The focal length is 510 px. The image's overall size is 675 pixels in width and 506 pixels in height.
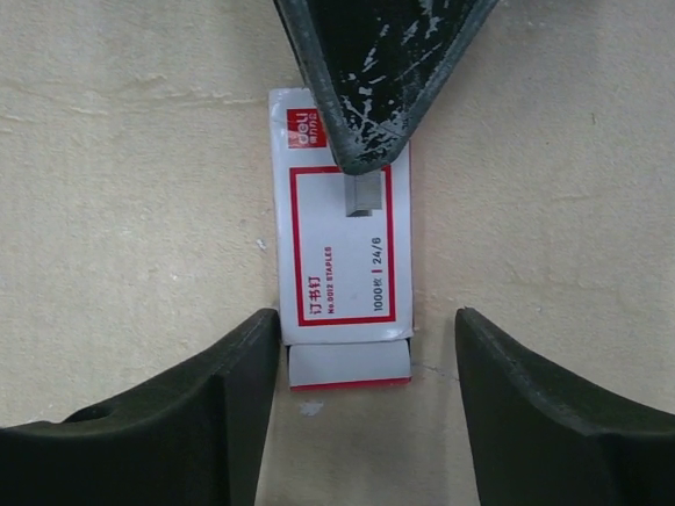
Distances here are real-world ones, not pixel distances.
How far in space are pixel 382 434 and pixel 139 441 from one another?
110mm

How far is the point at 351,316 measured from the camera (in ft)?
0.459

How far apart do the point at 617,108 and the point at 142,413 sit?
150 mm

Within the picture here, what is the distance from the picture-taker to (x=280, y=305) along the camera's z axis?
14.1 centimetres

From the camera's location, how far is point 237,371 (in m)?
0.102

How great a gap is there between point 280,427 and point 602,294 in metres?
0.110

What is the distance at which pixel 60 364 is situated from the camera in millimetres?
157

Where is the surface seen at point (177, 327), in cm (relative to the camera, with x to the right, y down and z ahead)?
(-4.8, 2.3, 15.6)

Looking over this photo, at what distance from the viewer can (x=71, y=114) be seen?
149mm

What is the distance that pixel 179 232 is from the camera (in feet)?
0.500

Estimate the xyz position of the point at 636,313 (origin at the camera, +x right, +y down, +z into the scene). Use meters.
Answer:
(0.095, 0.020, 0.154)

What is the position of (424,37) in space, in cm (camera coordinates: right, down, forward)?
(1.6, -3.9, 9.0)

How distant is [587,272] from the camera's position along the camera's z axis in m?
0.152

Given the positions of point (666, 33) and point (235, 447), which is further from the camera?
point (666, 33)

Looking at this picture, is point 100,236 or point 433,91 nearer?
point 433,91

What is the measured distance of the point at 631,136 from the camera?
0.148 metres

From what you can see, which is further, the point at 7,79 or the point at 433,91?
the point at 7,79

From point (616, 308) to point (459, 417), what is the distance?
6.1 cm

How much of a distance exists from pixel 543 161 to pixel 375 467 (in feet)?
0.358

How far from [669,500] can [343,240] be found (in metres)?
0.103

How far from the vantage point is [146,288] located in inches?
6.08
